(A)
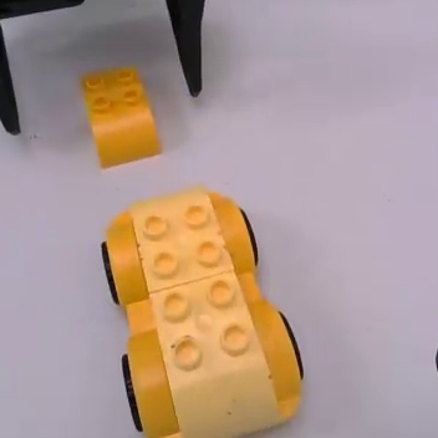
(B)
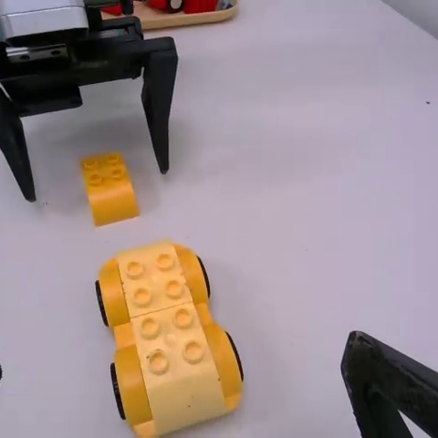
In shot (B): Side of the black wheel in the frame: left.
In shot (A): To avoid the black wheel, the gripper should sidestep right.
